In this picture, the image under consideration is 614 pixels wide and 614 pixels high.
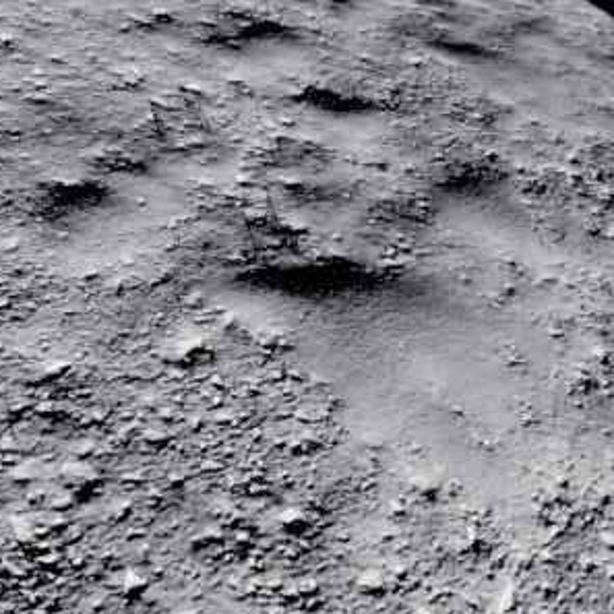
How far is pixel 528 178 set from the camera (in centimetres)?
508

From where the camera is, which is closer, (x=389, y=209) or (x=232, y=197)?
(x=232, y=197)

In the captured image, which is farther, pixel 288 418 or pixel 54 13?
pixel 54 13

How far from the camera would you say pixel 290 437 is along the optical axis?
2.80m

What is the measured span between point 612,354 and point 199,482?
8.54 feet

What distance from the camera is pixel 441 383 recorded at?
330 cm

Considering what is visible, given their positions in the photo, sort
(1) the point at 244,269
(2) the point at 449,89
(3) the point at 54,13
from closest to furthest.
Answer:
(1) the point at 244,269, (3) the point at 54,13, (2) the point at 449,89

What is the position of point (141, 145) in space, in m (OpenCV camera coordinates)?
(-0.97, -0.95, 3.78)

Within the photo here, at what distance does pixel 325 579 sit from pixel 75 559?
0.87m

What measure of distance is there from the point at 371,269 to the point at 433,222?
2.53 feet

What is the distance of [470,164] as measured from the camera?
4.94 metres

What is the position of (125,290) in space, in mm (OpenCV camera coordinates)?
(-843, -85, 3023)

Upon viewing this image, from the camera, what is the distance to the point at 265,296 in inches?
130

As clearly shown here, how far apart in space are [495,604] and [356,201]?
237 cm

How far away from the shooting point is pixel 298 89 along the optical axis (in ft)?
15.9

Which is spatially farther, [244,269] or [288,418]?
[244,269]

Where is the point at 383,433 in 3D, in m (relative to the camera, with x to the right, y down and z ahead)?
(0.33, 0.54, 2.97)

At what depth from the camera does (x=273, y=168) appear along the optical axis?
4065 millimetres

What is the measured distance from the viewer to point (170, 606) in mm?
2206

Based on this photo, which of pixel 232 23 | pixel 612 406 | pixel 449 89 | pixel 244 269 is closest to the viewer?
pixel 244 269

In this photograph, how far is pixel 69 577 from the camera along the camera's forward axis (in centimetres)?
216

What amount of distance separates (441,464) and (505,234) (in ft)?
6.59

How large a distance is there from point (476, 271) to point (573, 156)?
230cm
